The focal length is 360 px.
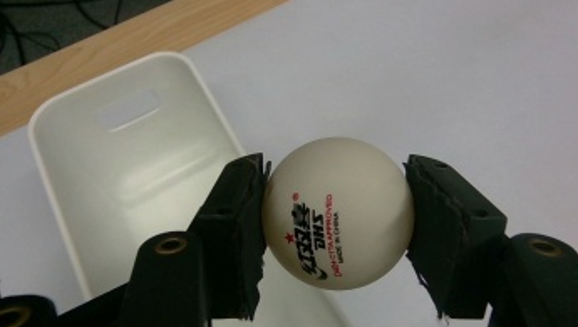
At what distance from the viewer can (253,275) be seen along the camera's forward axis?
0.086m

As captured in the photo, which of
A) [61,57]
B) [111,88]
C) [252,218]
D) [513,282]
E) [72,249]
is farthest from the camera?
[61,57]

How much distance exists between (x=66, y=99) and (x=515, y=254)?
23.7cm

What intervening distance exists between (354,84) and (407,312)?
0.194 meters

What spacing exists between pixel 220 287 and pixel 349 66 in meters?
0.292

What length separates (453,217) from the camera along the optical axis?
75 millimetres

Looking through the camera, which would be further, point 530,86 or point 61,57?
point 61,57

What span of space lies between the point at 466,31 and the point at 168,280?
1.232 feet

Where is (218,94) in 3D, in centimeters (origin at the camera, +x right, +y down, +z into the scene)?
(-6.3, -6.2, 33.2)

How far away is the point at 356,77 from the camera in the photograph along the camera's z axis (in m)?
0.330

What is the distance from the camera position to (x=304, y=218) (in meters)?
0.084

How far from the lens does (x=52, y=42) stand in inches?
50.43

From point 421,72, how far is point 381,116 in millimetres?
62

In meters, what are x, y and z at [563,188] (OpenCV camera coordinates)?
(0.212, 0.019, 0.271)

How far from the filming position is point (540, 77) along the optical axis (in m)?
0.318

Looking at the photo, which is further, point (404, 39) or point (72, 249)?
point (404, 39)

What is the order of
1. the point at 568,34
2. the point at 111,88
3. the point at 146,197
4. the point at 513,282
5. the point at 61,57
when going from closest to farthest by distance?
the point at 513,282, the point at 111,88, the point at 146,197, the point at 568,34, the point at 61,57

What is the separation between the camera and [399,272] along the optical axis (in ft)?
0.821

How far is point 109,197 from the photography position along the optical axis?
274 millimetres

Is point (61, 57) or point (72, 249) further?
point (61, 57)

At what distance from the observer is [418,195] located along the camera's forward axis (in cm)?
9.2

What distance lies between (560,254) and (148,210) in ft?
0.882

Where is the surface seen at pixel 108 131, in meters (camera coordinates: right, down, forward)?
(-0.122, -0.021, 0.250)
